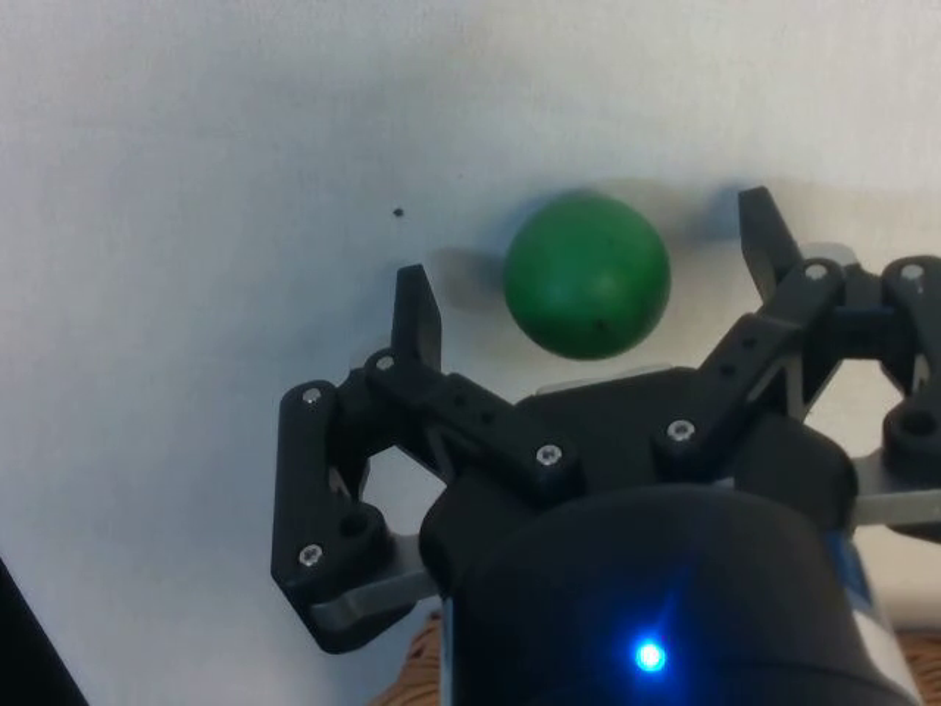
how wide would u say the green ball at column 585, row 271 is
I need it in cm. -> 4.1 centimeters
